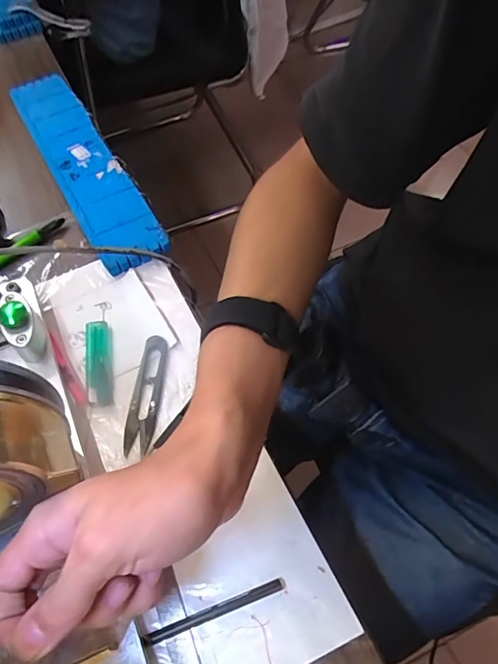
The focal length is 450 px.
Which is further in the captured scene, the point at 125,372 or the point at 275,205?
the point at 125,372

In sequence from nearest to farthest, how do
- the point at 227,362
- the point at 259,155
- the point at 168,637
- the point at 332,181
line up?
the point at 227,362
the point at 168,637
the point at 332,181
the point at 259,155

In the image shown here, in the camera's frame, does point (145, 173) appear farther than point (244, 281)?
Yes

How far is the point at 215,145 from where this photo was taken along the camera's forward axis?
1.59 metres

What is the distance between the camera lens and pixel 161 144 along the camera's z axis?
154.8 cm

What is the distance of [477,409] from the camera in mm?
336

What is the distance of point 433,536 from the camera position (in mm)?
400

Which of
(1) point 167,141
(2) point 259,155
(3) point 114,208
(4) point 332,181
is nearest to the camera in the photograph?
(4) point 332,181

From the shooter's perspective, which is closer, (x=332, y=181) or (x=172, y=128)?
(x=332, y=181)

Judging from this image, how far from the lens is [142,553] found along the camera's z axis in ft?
0.56

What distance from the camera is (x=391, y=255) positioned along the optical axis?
1.455 ft

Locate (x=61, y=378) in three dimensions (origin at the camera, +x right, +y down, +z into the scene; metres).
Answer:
(-0.155, 0.039, 0.360)

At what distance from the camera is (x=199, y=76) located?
105.7 cm

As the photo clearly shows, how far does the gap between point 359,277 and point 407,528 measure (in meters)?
0.26

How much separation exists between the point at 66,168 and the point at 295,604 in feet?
1.59

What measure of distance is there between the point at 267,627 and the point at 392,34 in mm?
363

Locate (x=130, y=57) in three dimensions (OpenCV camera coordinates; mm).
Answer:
(-258, -589, 1012)

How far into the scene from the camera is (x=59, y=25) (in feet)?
2.25

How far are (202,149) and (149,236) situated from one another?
1254 mm

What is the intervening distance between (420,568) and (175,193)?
142.0cm

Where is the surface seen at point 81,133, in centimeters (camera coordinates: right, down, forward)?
(-19.8, -23.1, 53.9)

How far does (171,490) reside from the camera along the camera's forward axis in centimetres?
17.9

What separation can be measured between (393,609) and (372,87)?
0.41 meters
